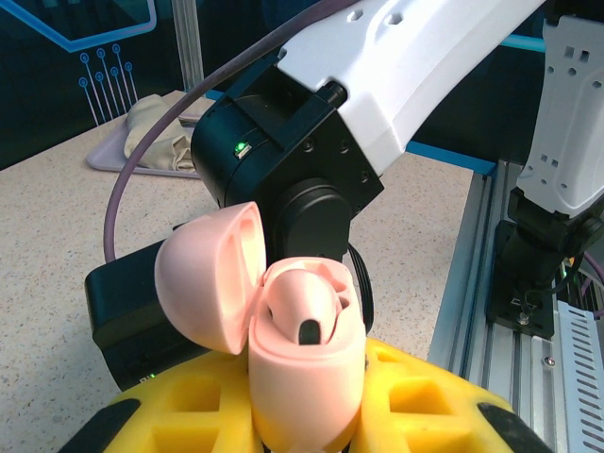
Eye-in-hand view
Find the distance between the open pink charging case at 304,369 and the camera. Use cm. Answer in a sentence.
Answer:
The open pink charging case at 304,369 sits 5.3 centimetres from the camera.
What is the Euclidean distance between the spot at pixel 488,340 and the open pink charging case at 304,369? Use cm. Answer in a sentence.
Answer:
The vector from the spot at pixel 488,340 to the open pink charging case at 304,369 has a length of 42.4 centimetres.
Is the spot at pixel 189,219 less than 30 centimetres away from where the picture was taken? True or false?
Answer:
false
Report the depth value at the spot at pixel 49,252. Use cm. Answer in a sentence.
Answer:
In this image, the depth of the spot at pixel 49,252 is roughly 46.7 centimetres.
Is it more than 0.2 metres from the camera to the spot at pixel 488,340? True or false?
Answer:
true
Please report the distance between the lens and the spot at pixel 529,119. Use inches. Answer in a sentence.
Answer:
Along the camera's viewing axis, the spot at pixel 529,119 is 25.7 inches out.
